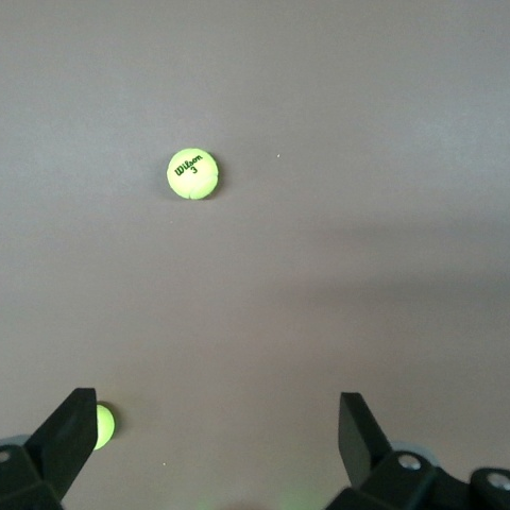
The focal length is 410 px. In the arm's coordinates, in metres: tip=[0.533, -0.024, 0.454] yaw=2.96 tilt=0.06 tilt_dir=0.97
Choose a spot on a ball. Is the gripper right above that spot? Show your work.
Ball: pixel (192, 169)
Where the gripper would land: (244, 258)
Gap right in the picture ≈ -0.065 m
Gap up in the picture ≈ 0.127 m
Picture right, in the arm's axes = (cos(yaw), sin(yaw)) = (cos(2.96), sin(2.96)) = (-0.984, 0.181)
Picture up, in the arm's axes = (-sin(yaw), cos(yaw)) = (-0.181, -0.984)
Move = gap right × picture right + gap up × picture up = -0.065 × (-0.984, 0.181) + 0.127 × (-0.181, -0.984) = (0.041, -0.137) m
Target = tip + move = (0.533, -0.024) + (0.041, -0.137) = (0.574, -0.161) m
Length of the move = √(0.041² + (-0.137)²) = 0.143 m
Lined up (within 0.02 m)? 0.143 ≥ 0.02, so no
